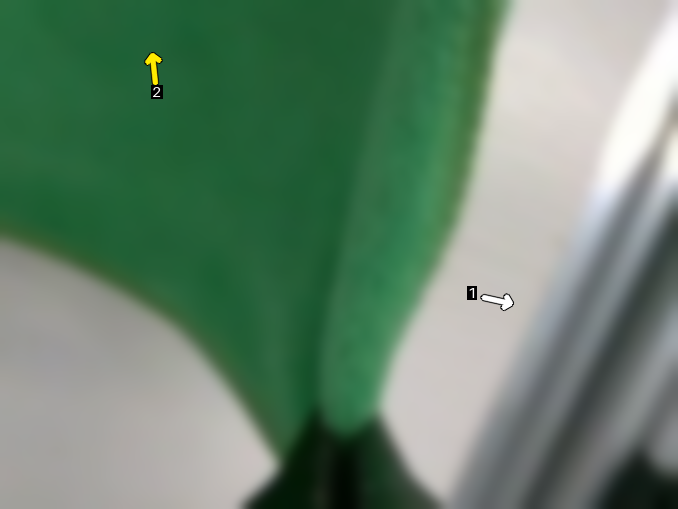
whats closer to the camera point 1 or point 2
point 2

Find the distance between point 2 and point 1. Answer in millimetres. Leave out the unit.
122

